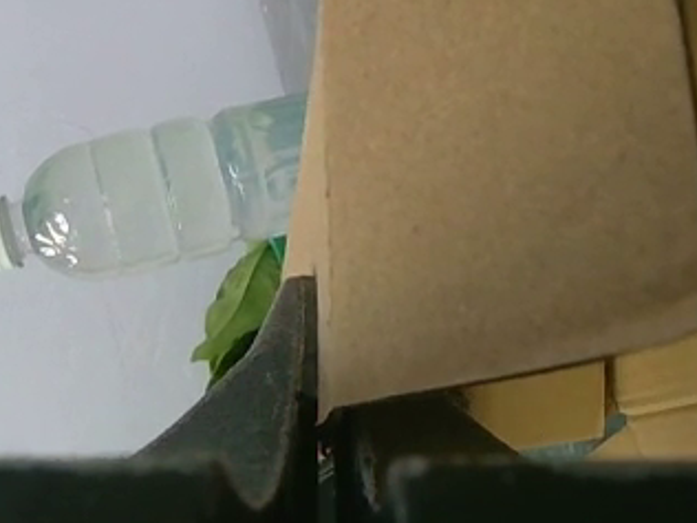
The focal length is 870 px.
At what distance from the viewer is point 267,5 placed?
75.3 centimetres

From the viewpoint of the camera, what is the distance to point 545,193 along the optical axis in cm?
7.6

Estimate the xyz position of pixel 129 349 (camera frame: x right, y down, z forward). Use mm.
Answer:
(-203, 81, 803)

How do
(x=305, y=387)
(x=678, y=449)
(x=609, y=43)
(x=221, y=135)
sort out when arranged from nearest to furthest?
(x=609, y=43) → (x=305, y=387) → (x=678, y=449) → (x=221, y=135)

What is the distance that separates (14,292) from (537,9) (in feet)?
2.60

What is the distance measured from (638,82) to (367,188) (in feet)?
0.11

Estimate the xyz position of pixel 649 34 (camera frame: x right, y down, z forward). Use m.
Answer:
(0.025, -0.019, 0.069)

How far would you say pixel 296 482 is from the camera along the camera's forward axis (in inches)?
2.84

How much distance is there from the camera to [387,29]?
0.309 ft

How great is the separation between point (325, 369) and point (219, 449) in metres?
0.02

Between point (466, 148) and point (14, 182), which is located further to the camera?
point (14, 182)

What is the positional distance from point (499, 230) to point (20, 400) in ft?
2.57

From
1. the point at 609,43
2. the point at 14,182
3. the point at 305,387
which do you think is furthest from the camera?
the point at 14,182

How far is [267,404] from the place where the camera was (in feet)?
0.31

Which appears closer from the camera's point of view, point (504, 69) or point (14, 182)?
point (504, 69)

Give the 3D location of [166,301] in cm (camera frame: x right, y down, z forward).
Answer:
(-17.1, 3.6, 81.3)

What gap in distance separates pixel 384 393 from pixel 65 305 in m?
0.76

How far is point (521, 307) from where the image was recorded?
0.251ft

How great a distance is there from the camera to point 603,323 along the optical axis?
0.07m

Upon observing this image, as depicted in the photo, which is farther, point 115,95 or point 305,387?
point 115,95

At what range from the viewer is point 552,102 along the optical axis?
7.6 centimetres

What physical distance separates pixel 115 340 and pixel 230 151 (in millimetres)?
483

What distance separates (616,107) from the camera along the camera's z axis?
0.233 ft
